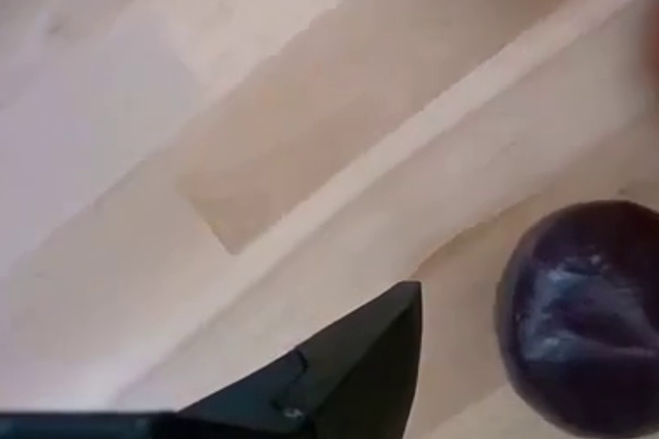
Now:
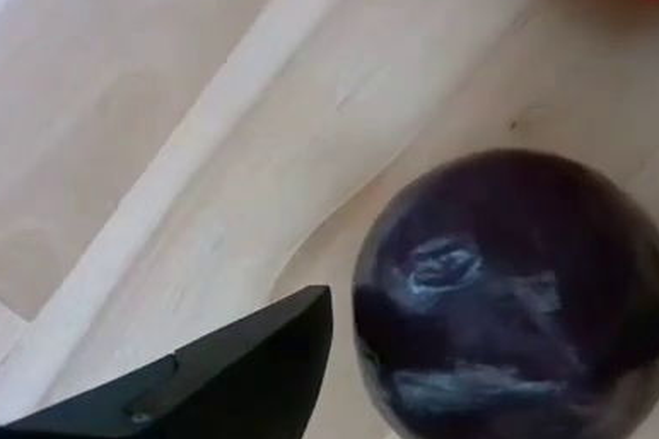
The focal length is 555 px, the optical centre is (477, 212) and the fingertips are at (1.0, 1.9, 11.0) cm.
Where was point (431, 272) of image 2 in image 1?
[577, 265]
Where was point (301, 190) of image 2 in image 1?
[458, 200]
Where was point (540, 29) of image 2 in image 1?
[648, 132]
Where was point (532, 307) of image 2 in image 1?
[632, 299]
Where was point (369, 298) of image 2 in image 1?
[524, 276]
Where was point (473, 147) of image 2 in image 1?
[597, 197]
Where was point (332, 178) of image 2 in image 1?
[481, 199]
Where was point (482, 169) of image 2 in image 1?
[610, 208]
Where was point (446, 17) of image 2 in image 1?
[586, 110]
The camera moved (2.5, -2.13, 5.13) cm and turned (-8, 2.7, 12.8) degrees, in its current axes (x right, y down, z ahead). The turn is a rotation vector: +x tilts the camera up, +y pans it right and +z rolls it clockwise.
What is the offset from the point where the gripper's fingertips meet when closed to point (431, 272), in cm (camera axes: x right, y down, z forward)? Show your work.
Same point in image 1: (577, 265)
Lens distortion: small
Corrected for the turn = (577, 265) rotated by (8, -2.7, -12.8) degrees = (551, 167)
Shift in x = 551 - 431 = 120 px
Pixels from centre = 551 - 477 = 74 px
Depth = (focal length * move right - pixels from centre * move ahead) / shift = (555 * 2.5 - 74 * 5.13) / 120 = (1387.5 - 379.62) / 120 = 1007.88 / 120 = 8.4 cm
Right of the camera = (x - centre x) * depth / focal length = (431 - 477) * 8.4 / 555 = -0.7 cm
Down from the camera = (y - centre y) * depth / focal length = (272 - 212) * 8.4 / 555 = 0.9 cm
Offset = (right, down, depth) - fingertips = (-0.7, 0.9, 8.4) - (1.0, 1.9, 11.0) = (-1.7, -1.0, -2.6) cm
If I closed now, would that point be between the fingertips? no
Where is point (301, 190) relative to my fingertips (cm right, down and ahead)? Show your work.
Same point in image 1: (458, 200)
Lens distortion: small
Corrected for the turn = (458, 200) rotated by (8, -2.7, -12.8) degrees = (421, 130)
Shift in x = 421 - 301 = 120 px
Pixels from centre = 421 - 477 = -56 px
Depth = (focal length * move right - pixels from centre * move ahead) / shift = (555 * 2.5 - (-56) * 5.13) / 120 = (1387.5 - (-287.28)) / 120 = 1674.78 / 120 = 14.0 cm
Right of the camera = (x - centre x) * depth / focal length = (301 - 477) * 14.0 / 555 = -4.4 cm
Down from the camera = (y - centre y) * depth / focal length = (190 - 212) * 14.0 / 555 = -0.6 cm
Offset = (right, down, depth) - fingertips = (-4.4, -0.6, 14.0) - (1.0, 1.9, 11.0) = (-5.4, -2.5, 3.0) cm
If I closed now, would that point be between the fingertips? no
